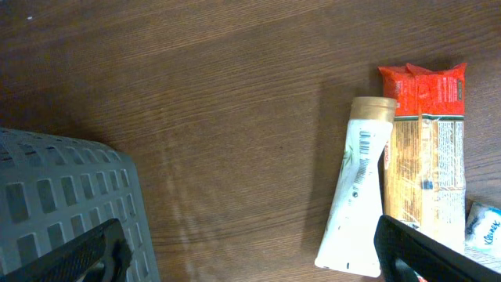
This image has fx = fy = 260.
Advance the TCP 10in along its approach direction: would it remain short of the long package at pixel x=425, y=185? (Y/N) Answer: N.
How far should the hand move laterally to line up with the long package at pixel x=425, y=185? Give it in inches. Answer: 7.8in to the right.
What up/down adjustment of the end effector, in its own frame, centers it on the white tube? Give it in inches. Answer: 7.2in down.
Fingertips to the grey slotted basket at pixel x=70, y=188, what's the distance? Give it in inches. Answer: Around 8.0in.
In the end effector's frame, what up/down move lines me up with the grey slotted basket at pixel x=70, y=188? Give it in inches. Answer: 2.4in down.
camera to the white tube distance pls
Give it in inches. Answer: Around 12.1in.
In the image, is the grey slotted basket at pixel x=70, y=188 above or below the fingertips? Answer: Above.
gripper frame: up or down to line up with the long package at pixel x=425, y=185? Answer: Down.
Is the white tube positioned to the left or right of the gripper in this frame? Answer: Right.
